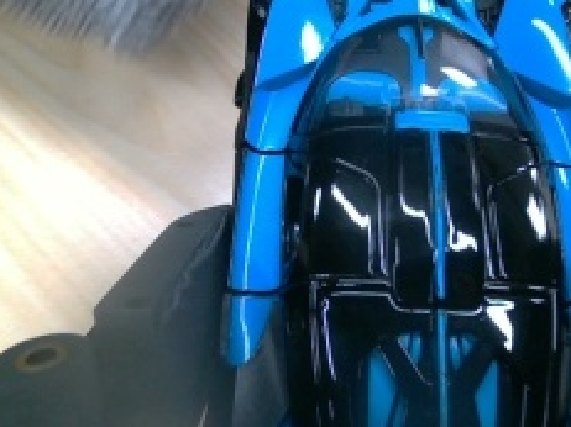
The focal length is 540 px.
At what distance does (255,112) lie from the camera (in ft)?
0.280

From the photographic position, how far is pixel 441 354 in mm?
69

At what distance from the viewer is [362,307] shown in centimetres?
7.2

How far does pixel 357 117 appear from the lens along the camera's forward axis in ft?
0.266

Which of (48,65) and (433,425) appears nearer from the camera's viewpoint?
(433,425)

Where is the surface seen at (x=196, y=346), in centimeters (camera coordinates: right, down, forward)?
(-1.2, 1.8, 7.5)

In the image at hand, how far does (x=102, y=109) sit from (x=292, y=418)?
0.128 meters

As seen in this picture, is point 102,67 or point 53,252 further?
point 102,67

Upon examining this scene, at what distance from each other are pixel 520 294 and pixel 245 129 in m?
0.048

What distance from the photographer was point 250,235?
0.256 feet

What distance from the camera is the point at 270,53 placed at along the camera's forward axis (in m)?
0.089

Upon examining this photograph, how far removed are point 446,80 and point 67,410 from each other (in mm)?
68

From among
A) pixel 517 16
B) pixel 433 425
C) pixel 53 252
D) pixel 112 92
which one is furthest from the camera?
pixel 112 92

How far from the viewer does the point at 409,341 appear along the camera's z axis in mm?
70

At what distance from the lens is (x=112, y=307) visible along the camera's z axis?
0.068 meters

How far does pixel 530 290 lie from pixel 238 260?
1.63 inches

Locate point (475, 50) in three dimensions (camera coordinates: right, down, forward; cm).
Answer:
(3.2, -2.7, 8.6)

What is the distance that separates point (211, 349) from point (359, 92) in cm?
4.5

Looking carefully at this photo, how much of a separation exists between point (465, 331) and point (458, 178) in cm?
2.1

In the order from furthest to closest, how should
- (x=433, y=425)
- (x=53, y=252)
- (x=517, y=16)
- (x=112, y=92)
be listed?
(x=112, y=92) > (x=53, y=252) > (x=517, y=16) > (x=433, y=425)

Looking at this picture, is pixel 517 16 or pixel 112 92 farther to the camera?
pixel 112 92

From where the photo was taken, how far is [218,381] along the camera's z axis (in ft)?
0.247

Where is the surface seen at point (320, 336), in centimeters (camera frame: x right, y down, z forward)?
(0.5, 1.7, 7.2)
